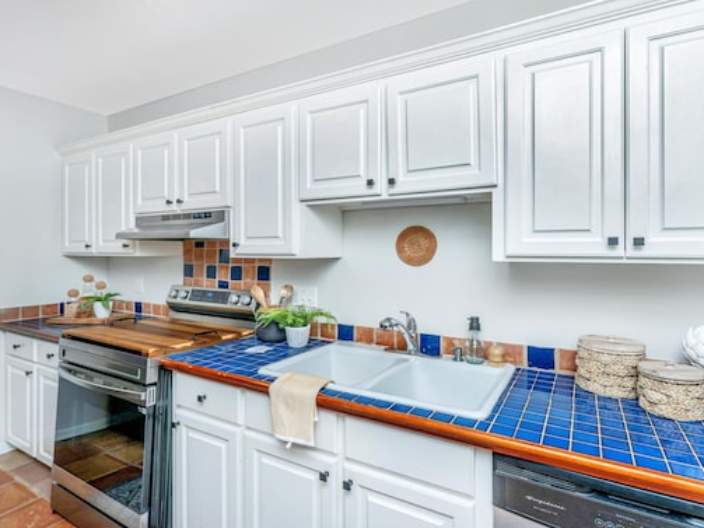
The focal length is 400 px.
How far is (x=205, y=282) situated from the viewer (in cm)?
269

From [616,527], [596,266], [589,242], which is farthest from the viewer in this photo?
[596,266]

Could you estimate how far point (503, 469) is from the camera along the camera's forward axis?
1.06 metres

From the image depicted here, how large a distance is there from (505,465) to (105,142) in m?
2.92

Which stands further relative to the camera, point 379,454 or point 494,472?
point 379,454

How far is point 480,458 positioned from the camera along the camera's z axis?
1096mm

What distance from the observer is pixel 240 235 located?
2.08 m

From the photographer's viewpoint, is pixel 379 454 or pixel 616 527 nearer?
pixel 616 527

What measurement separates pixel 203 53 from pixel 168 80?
1.69 feet

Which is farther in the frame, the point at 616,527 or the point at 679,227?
the point at 679,227

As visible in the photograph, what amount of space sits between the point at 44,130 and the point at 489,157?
3156 millimetres

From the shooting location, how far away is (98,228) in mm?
2788

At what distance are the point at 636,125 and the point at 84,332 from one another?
2627 mm

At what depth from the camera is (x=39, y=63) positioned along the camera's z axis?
2455mm

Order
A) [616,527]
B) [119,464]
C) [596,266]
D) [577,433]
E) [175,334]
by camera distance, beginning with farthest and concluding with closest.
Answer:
[175,334] > [119,464] > [596,266] > [577,433] > [616,527]

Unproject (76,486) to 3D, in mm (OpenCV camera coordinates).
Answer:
(-1368, 1106, 2046)

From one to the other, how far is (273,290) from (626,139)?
6.06 ft

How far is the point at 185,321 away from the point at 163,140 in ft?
3.73

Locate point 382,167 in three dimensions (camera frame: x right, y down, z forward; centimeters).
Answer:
(13, -39, 164)

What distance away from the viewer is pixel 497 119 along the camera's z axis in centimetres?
140

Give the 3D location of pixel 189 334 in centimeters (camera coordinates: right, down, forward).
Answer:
(-89, 39, 226)

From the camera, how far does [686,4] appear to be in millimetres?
1130

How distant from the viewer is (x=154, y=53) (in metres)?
2.34
